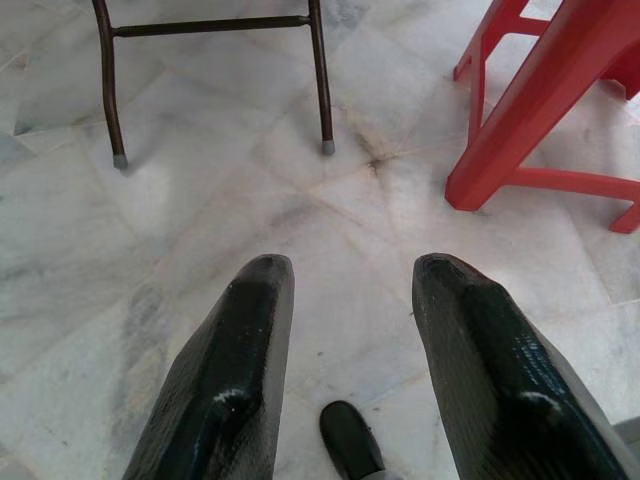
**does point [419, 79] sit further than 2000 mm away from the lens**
No

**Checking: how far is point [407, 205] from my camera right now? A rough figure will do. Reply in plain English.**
About 774 mm.

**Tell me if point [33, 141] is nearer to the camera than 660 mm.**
No

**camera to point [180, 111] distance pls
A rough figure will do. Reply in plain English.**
Somewhere near 861 mm.

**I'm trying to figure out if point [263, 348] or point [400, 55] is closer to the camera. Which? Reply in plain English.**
Point [263, 348] is in front.

